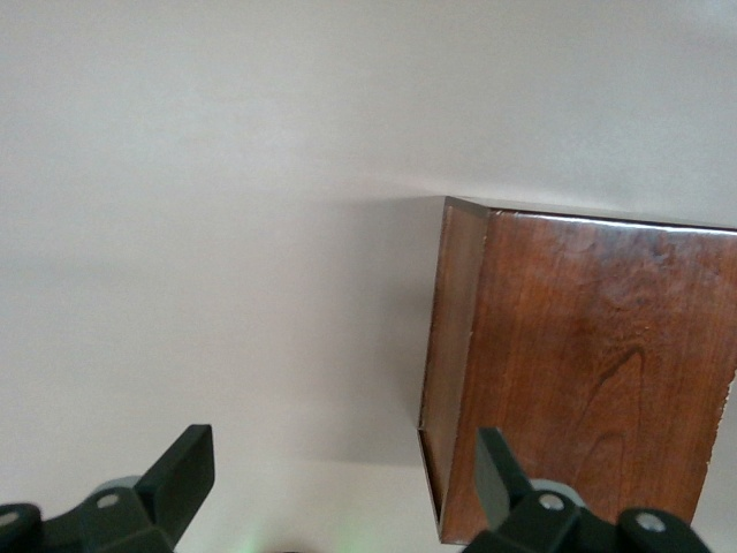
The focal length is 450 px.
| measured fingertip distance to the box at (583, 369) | 32.4 centimetres |
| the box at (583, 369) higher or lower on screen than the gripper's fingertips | higher |
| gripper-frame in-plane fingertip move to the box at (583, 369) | right: 20.6 centimetres / down: 4.1 centimetres |
